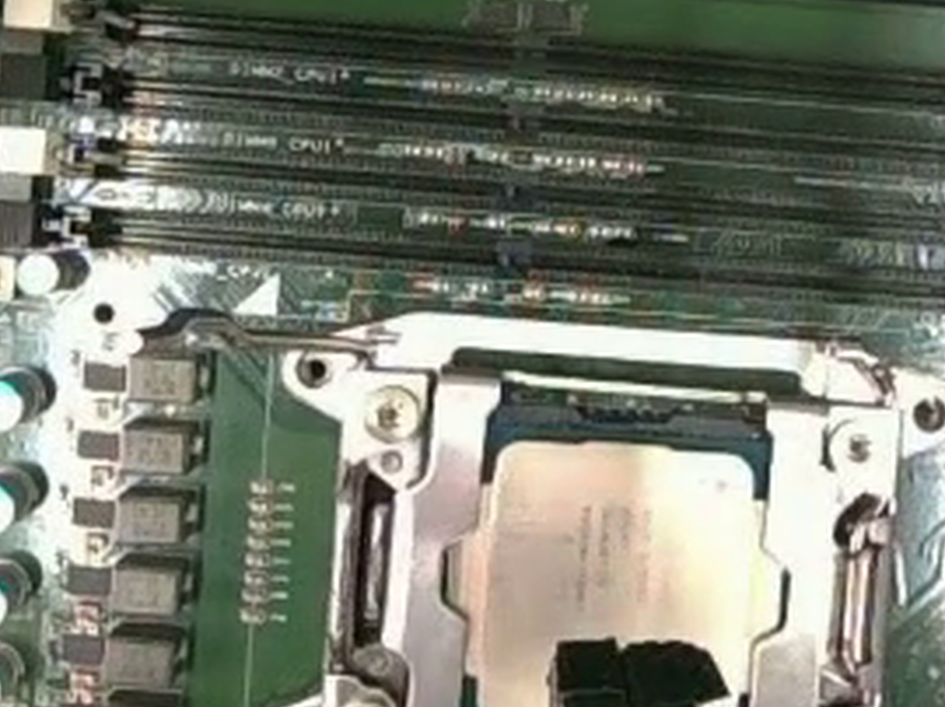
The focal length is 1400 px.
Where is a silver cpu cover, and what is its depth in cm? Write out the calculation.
Position in the image: (558, 481)
Endpoints: (337, 559), (885, 590)
Span in the image = sqrt((885 - 337)**2 + (590 - 559)**2) = 549 px
True span ~ 8.2 cm
Distance = focal length * true span / span in the image = 1400 * 8.2 / 549 = 20.9 cm
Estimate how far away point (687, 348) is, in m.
0.211
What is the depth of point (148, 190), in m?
0.207
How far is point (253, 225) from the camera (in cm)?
20.9
